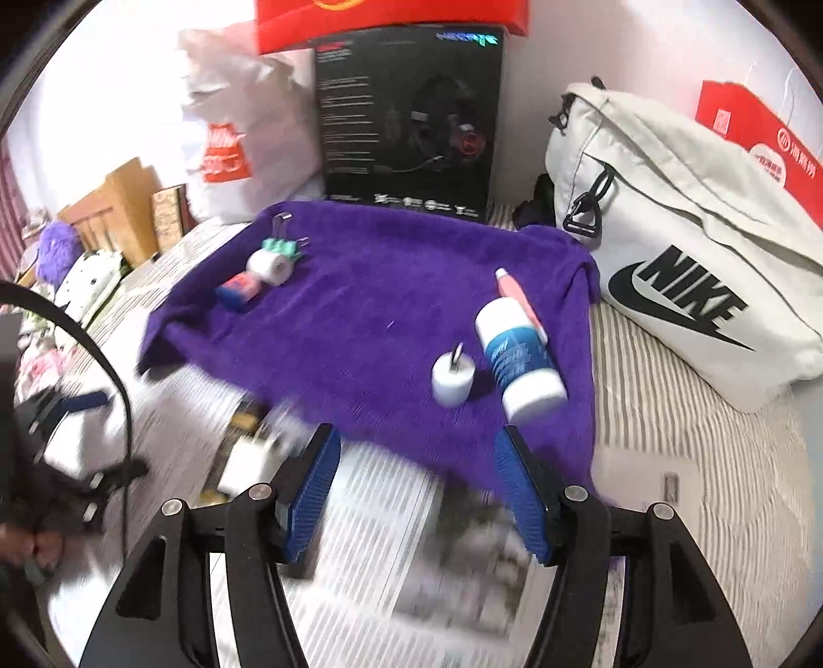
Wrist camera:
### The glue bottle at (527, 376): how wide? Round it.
around 3 cm

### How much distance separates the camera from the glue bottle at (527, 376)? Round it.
around 16 cm

